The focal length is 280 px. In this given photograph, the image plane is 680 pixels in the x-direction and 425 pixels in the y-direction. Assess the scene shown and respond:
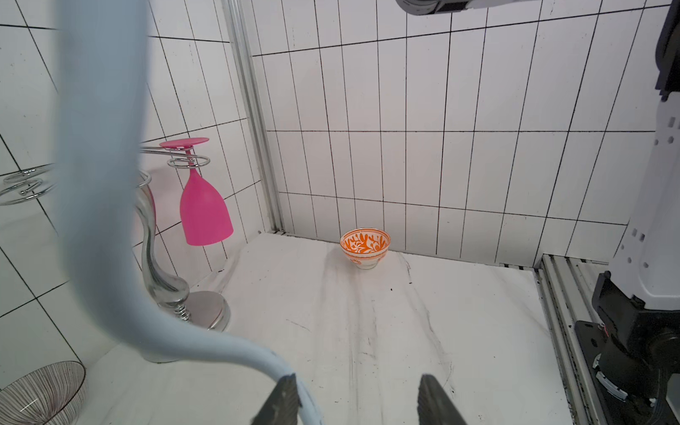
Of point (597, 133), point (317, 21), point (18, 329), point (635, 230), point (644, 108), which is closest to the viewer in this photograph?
point (635, 230)

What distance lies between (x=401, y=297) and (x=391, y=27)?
0.540 m

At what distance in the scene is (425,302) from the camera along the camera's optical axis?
21.57 inches

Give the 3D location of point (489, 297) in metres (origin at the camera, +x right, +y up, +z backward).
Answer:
(0.282, -0.150, -0.515)

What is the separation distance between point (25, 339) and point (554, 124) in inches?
36.18

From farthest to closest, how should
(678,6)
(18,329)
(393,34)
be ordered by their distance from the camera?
(393,34) > (18,329) > (678,6)

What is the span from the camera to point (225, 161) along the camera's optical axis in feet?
2.277

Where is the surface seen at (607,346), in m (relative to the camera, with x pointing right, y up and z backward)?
(0.333, -0.157, -0.329)

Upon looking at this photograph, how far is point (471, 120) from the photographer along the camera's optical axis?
2.045 ft

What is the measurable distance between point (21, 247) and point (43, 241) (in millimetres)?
21

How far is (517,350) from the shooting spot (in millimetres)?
410

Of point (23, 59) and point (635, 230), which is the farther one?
point (23, 59)

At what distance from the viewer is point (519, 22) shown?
0.511 m

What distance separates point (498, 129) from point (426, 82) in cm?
18.5

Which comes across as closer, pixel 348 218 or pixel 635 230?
pixel 635 230

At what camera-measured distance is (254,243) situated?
0.827 metres

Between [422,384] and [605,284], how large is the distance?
0.373 meters

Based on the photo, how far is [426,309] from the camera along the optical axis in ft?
1.746

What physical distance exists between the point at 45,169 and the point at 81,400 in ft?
1.070

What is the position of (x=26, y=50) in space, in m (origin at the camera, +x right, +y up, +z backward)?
(-0.423, 0.204, -0.413)

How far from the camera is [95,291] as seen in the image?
0.226ft

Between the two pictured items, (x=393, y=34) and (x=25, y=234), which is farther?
(x=393, y=34)

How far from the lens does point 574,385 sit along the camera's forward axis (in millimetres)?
345
